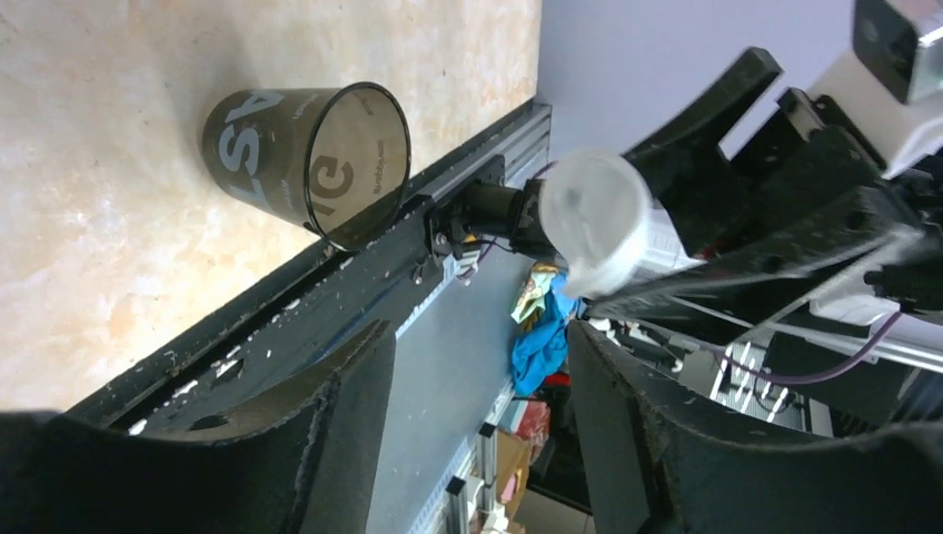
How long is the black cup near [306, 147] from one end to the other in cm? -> 10.9
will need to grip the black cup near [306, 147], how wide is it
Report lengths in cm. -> 7.2
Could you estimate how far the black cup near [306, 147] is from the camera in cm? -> 21.6
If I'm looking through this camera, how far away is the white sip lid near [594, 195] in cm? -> 20.8
